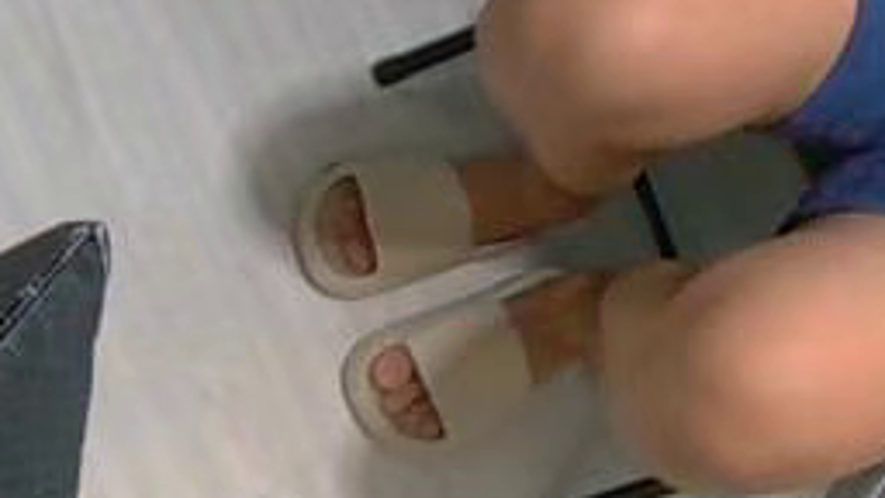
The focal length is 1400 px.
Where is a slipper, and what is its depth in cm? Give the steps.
Location: (416, 195)
Endpoints: (298, 250), (461, 192)
Size in the image = sqrt((461 - 298)**2 + (250 - 192)**2) = 173 px
True size ~ 14.0 cm
Distance = focal length * true size / size in the image = 1400 * 14.0 / 173 = 113.3 cm
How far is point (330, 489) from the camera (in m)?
1.041
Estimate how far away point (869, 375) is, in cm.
76.1
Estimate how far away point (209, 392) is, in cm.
100.0
